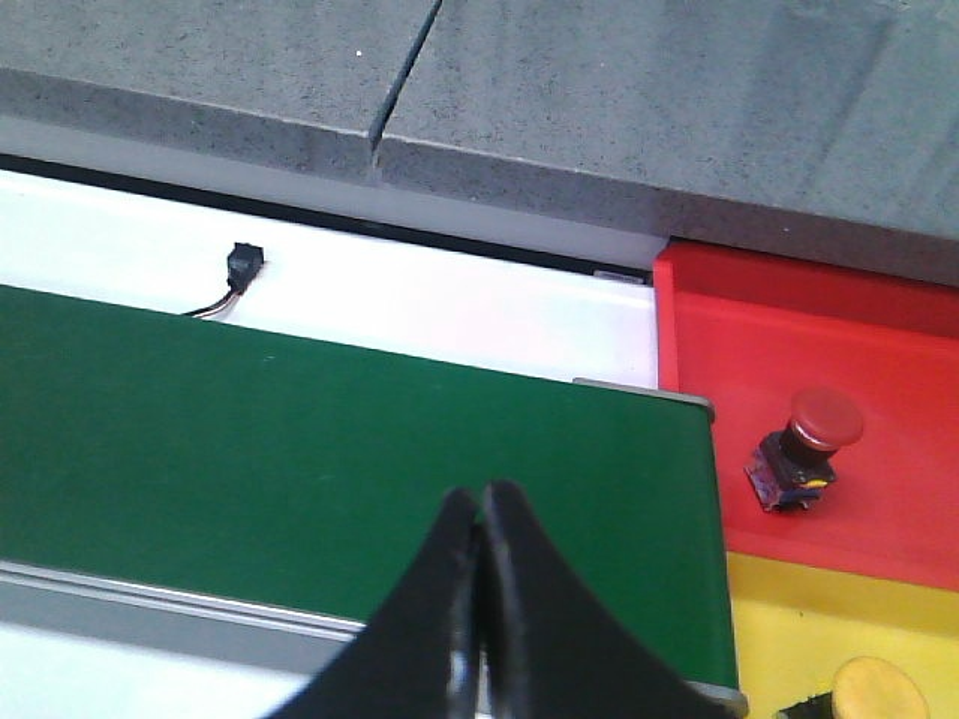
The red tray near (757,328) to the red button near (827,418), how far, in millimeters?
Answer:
167 mm
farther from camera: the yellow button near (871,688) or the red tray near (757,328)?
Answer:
the red tray
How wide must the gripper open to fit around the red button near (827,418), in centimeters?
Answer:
3.7 cm
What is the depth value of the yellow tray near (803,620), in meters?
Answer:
0.395 m
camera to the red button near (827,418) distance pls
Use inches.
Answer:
15.6 in
